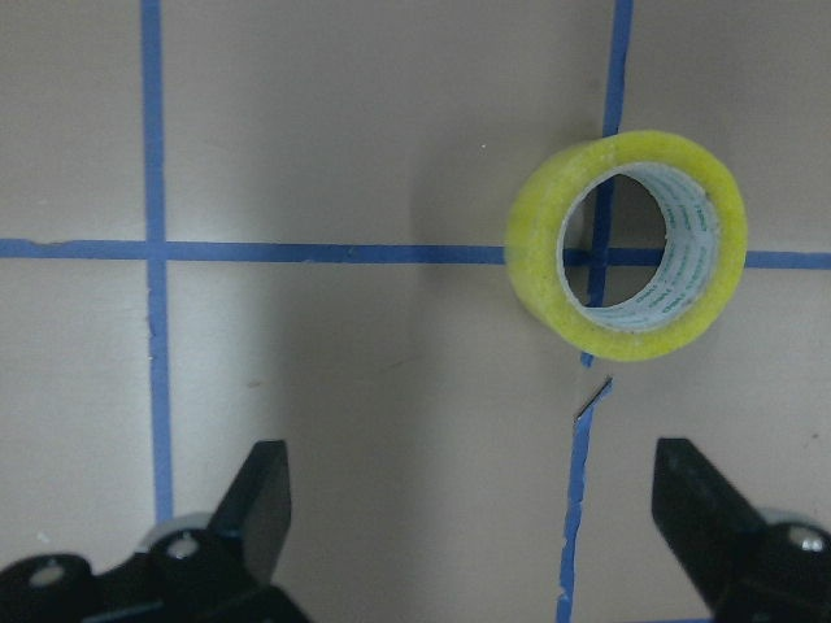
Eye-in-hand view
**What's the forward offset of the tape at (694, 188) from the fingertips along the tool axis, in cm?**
14.8cm

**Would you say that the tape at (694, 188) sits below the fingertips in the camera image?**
No

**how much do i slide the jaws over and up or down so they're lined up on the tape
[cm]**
Right 11.2cm / up 6.8cm

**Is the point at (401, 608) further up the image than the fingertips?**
No

